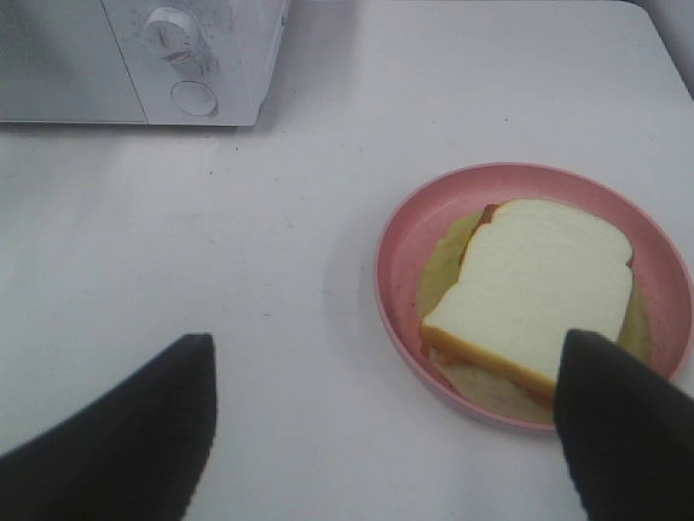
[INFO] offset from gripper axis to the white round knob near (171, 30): 14.7 centimetres left, 4.2 centimetres up
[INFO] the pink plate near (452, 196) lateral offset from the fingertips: 5.8 centimetres right
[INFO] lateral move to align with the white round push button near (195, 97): 14.9 centimetres left
